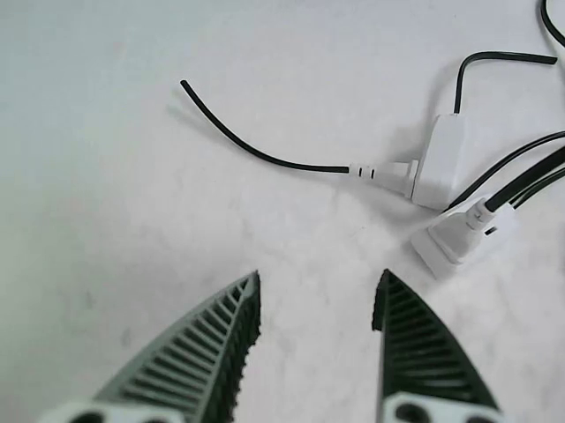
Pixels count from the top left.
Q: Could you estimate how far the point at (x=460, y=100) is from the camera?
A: 263 mm
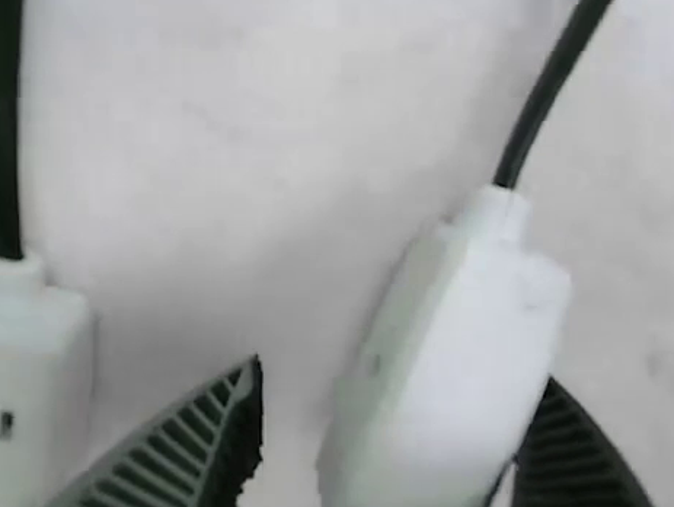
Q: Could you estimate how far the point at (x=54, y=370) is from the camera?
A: 103 mm
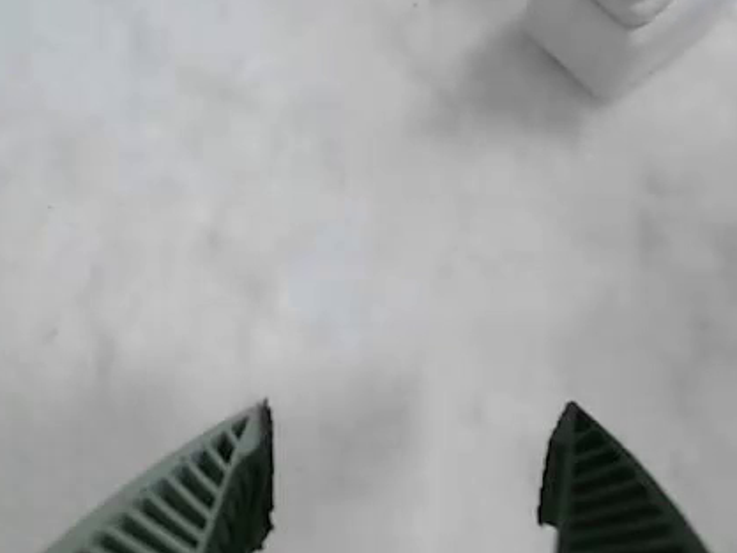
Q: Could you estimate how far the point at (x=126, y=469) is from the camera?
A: 157 mm
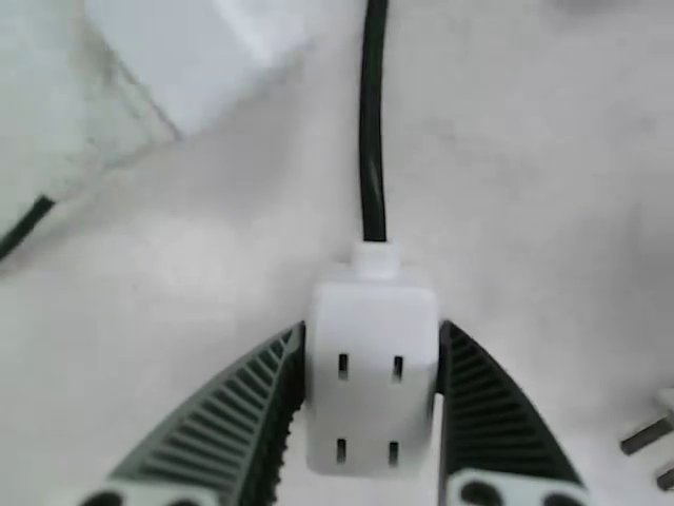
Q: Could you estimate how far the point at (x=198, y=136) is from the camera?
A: 110 mm
